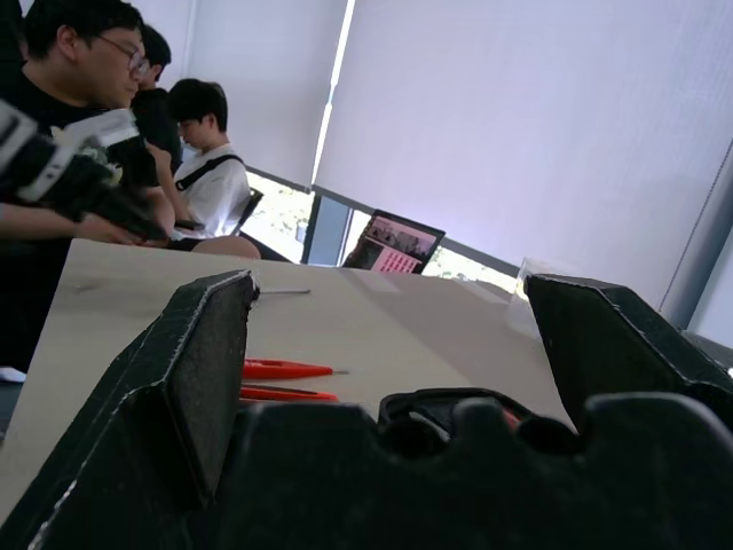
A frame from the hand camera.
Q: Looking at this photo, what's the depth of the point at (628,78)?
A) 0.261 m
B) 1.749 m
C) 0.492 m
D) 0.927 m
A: D
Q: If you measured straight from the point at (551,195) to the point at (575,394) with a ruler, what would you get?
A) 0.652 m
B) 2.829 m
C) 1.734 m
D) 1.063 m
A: D
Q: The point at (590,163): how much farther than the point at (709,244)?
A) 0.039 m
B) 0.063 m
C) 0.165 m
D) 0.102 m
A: C
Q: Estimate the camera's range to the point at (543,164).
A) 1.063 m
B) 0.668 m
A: A
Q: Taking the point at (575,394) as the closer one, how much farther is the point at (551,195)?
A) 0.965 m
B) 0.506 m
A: A
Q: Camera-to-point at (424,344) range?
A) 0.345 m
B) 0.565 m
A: B
